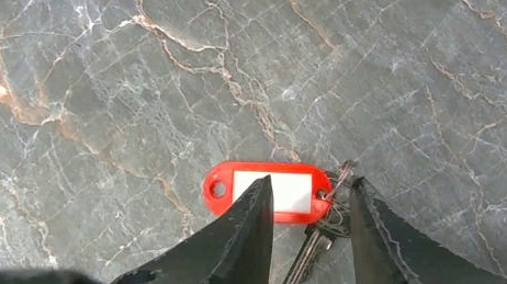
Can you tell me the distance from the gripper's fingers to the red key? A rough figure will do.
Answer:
0.02 m
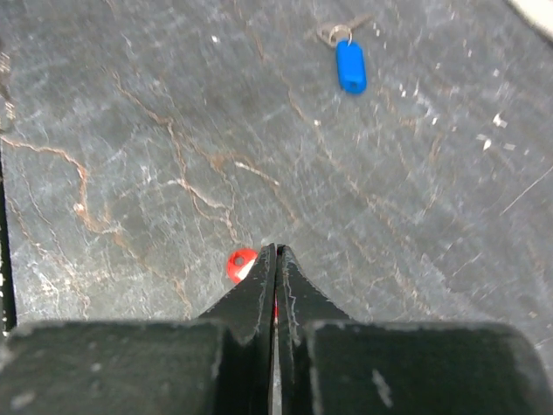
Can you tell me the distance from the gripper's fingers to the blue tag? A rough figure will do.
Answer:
0.20 m
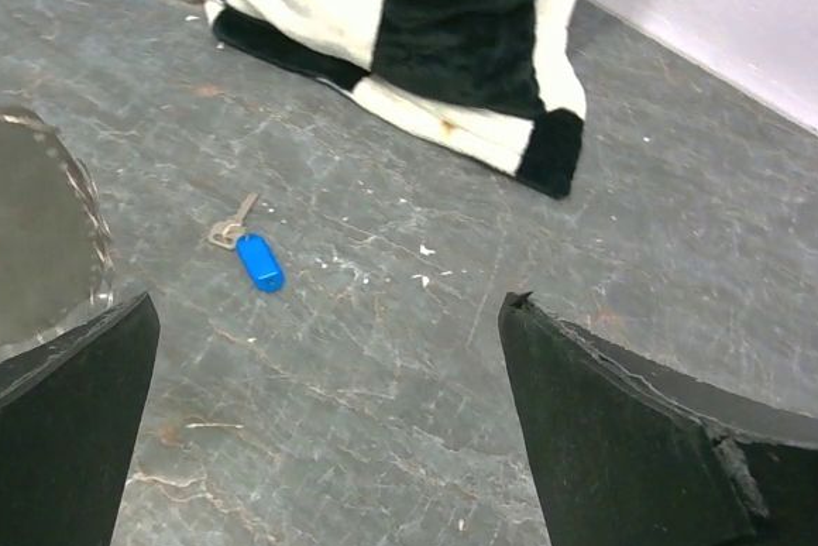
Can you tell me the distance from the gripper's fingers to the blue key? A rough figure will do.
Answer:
0.27 m
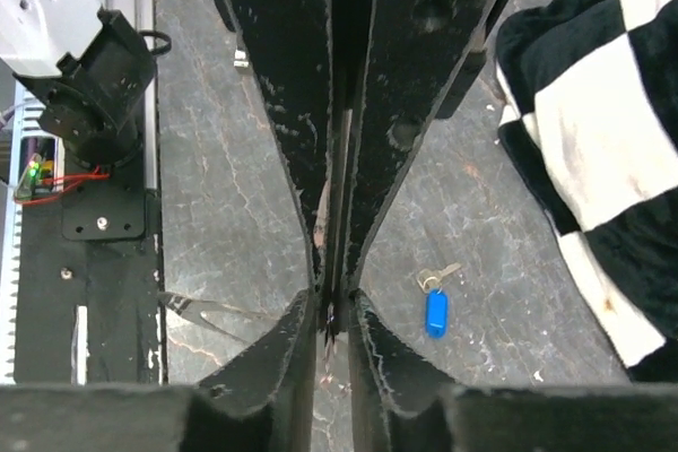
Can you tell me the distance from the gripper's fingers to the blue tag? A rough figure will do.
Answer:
0.35 m
